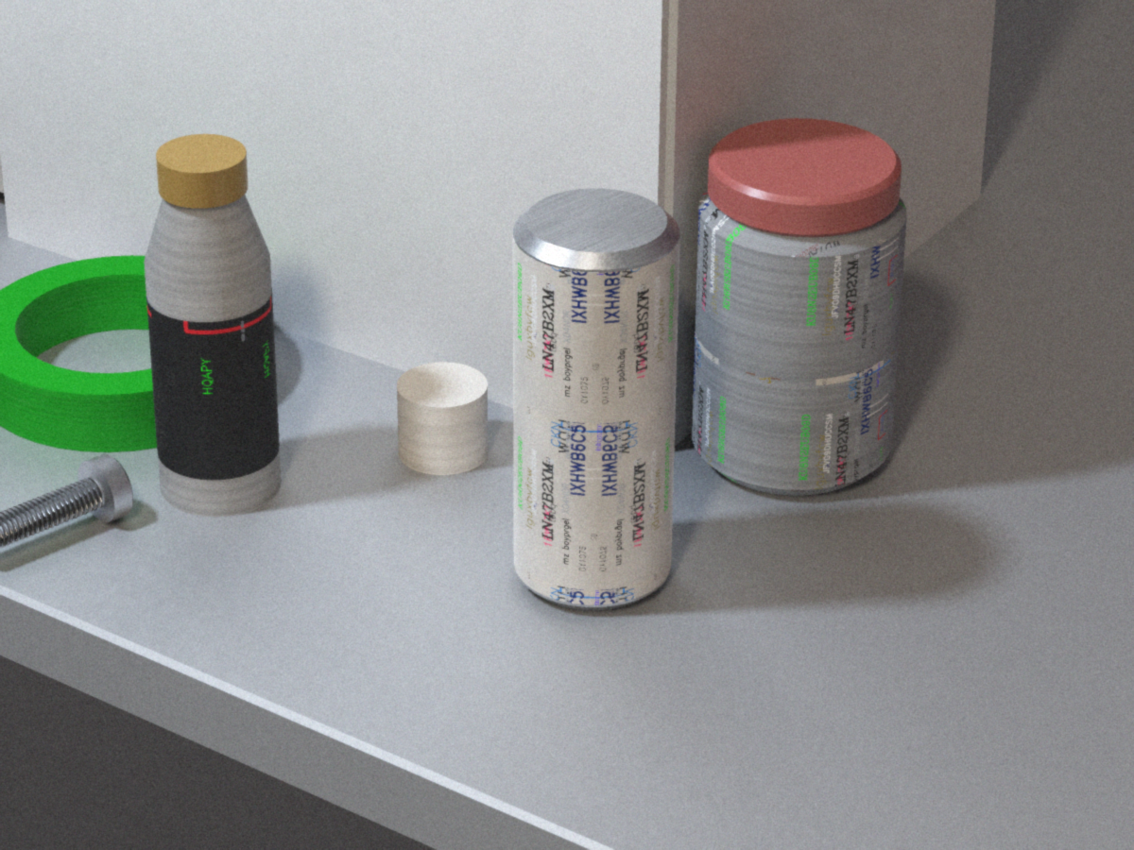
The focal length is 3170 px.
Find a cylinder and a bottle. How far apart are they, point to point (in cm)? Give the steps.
Cylinder: pixel (442, 418), depth ≈ 111.7 cm
Bottle: pixel (211, 333), depth ≈ 106.7 cm
Offset in the image plane ≈ 8.1 cm
Depth offset = 111.7 − 106.7 = 5.0 cm
Distance = √(offset in the image plane² + depth offset²) = √(8.1² + 5.0²) = 9.5 cm
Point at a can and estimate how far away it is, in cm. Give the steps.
Pixel: (594, 397)
Edge pixels: (596, 188), (596, 609)
Apparent span = 609 − 188 = 421 px
True span ≈ 14.0 cm
Distance from the camera = focal length × true span / apparent span = 3170 × 14.0 / 421 = 105.4 cm
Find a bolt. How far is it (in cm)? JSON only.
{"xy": [72, 501], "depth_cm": 108.6}
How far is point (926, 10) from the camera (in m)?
1.22
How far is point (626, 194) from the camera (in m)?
1.02
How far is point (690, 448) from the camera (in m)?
1.15
